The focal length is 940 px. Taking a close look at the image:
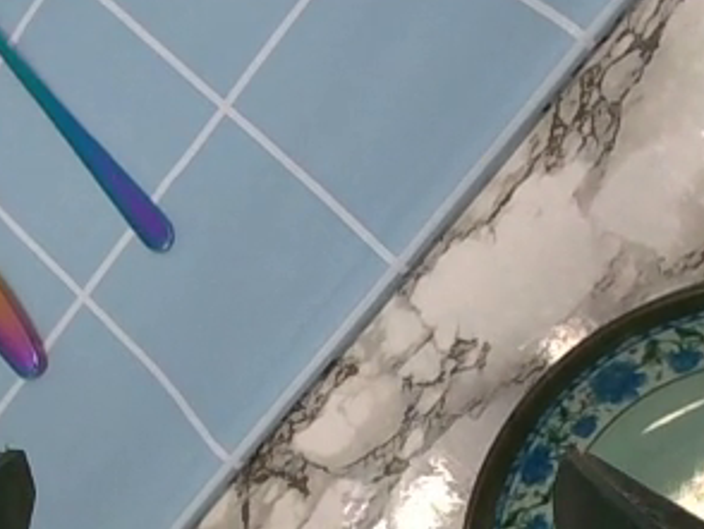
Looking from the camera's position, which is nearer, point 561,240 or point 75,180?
point 561,240

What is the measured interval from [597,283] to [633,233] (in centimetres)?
1.7

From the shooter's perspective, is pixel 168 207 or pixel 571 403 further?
pixel 168 207

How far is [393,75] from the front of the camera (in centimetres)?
29.5

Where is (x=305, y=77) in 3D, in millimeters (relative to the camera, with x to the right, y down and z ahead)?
(-15, -59, 304)

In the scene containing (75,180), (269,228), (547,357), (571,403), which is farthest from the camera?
(75,180)

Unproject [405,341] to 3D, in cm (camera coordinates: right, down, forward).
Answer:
(1.7, 2.4, 29.0)

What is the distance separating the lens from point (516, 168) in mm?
284

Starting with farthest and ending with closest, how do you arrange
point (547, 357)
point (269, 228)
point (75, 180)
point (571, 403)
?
point (75, 180), point (269, 228), point (547, 357), point (571, 403)

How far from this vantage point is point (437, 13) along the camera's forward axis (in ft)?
0.959

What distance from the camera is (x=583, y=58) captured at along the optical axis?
280 mm

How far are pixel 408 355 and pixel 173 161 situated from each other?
0.103 meters

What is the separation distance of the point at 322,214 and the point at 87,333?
0.095 meters

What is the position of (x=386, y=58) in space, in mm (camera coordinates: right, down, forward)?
(11, -63, 296)

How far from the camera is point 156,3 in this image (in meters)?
0.323

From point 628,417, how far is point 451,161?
0.095 m

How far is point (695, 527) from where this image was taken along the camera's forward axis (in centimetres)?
10.8

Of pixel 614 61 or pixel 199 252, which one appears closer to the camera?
pixel 614 61

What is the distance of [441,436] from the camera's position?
284 millimetres

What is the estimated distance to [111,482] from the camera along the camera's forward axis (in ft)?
1.032

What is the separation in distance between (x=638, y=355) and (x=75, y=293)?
19.3 centimetres

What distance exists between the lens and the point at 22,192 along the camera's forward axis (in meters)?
0.335

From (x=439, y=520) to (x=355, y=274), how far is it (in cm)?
8.0
